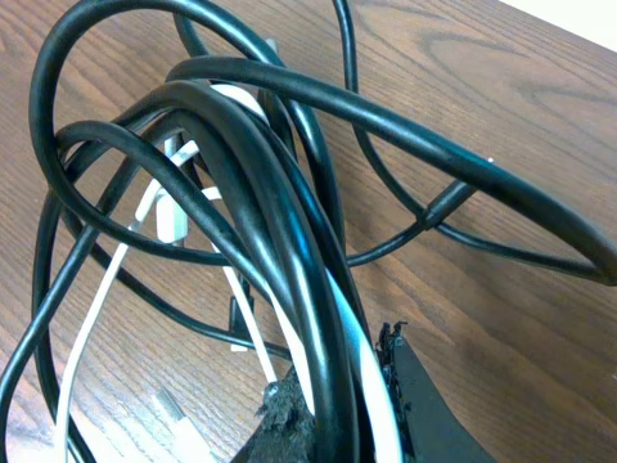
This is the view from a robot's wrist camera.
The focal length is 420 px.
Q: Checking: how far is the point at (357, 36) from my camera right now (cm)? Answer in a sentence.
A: The distance between the lens and the point at (357, 36) is 39.6 centimeters.
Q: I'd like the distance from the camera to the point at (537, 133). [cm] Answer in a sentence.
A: The point at (537, 133) has a depth from the camera of 34.3 centimeters.
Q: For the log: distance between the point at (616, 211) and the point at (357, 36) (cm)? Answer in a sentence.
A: The distance separating the point at (616, 211) and the point at (357, 36) is roughly 27.4 centimeters.
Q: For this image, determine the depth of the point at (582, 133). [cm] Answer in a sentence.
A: From the viewpoint of this photo, the point at (582, 133) is 34.3 centimeters away.
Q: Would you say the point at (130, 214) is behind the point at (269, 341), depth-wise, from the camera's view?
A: Yes.
